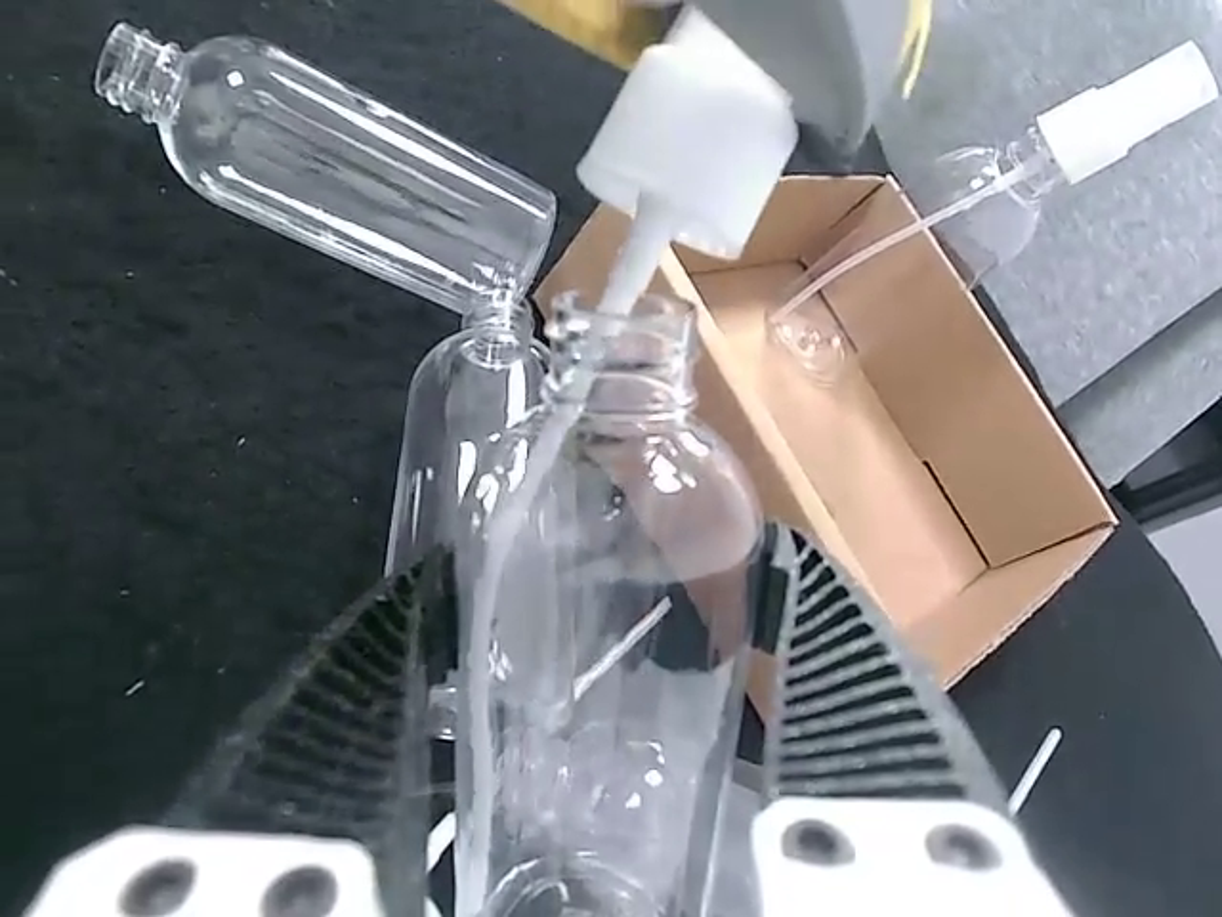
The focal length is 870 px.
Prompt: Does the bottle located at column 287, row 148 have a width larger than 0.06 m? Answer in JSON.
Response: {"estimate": false}

